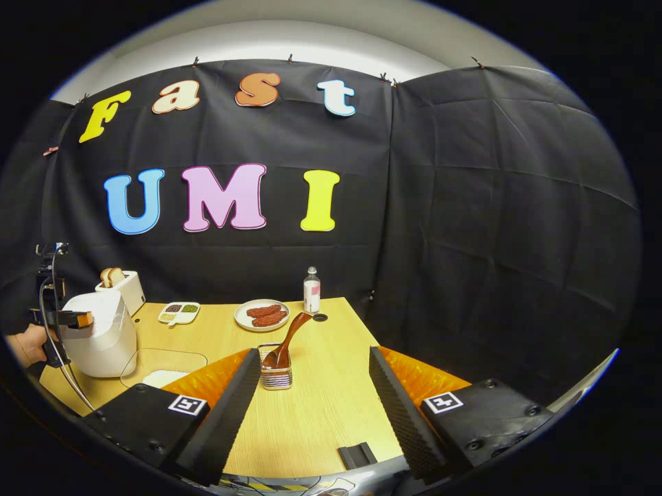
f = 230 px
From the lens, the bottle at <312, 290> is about 74.4 centimetres away.
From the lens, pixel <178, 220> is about 76.1 centimetres away.
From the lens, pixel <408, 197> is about 95.0 centimetres away.
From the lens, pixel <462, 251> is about 73.5 centimetres away.
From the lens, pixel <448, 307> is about 77.0 centimetres away.
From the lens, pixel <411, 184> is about 93.0 centimetres away.
